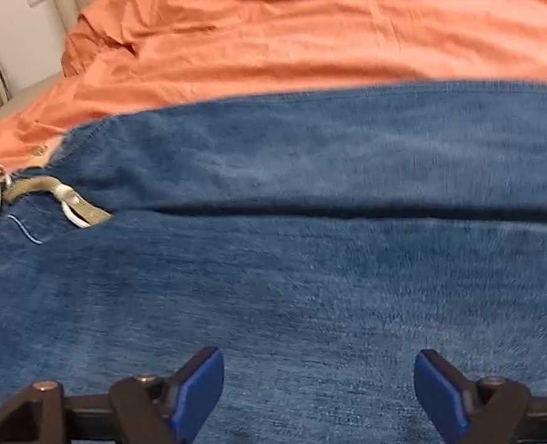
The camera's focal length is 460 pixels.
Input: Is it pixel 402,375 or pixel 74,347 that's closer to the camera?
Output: Pixel 402,375.
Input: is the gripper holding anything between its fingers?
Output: no, it's open and empty.
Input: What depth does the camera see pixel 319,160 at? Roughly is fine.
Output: 36 centimeters.
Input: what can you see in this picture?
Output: there's blue denim, wrinkled orange fabric, a small tan strap-like piece with a white bit, and two gripper fingers with blue pads.
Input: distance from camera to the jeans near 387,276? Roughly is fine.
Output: 24 centimeters.
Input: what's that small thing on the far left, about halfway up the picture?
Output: it's a tan, curved strap-like piece with a white bit next to it.
